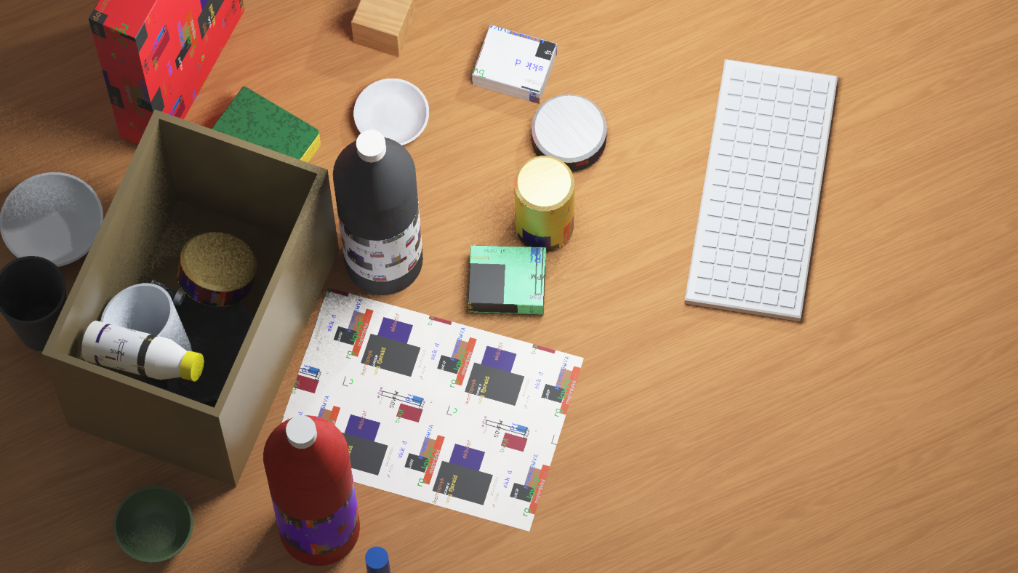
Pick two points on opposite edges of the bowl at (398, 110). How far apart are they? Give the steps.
Physical span ≈ 8.4 cm
Edge pixels: (357, 98), (427, 120)
Apparent span = √((427 − 357)² + (120 − 98)²) = 73 px
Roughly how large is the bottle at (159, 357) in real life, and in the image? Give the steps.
Physical span ≈ 13.3 cm
Edge pixels: (83, 339), (202, 368)
Apparent span = √((202 − 83)² + (368 − 339)²) = 122 px
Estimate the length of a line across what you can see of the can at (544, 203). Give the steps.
Physical span ≈ 6.4 cm
Edge pixels: (515, 203), (574, 203)
Apparent span = 574 − 515 = 59 px
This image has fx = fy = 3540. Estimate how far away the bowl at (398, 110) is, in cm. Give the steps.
Distance from the camera = focal length × physical span ÷ apparent span = 3540 × 8.4 ÷ 73 = 407.3 cm
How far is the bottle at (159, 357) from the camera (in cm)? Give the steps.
Distance from the camera = focal length × physical span ÷ apparent span = 3540 × 13.3 ÷ 122 = 385.9 cm
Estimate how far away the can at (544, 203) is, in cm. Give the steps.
Distance from the camera = focal length × physical span ÷ apparent span = 3540 × 6.4 ÷ 59 = 384.0 cm
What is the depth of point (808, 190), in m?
3.971
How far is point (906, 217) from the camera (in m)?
3.976
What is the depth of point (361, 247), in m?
3.830
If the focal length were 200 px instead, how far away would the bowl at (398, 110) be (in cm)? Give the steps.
Distance from the camera = focal length × physical span ÷ apparent span = 200 × 8.4 ÷ 73 = 23.0 cm
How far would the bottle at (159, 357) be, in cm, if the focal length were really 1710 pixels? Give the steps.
Distance from the camera = focal length × physical span ÷ apparent span = 1710 × 13.3 ÷ 122 = 186.4 cm
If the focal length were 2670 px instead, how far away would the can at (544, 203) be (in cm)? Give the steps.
Distance from the camera = focal length × physical span ÷ apparent span = 2670 × 6.4 ÷ 59 = 289.6 cm
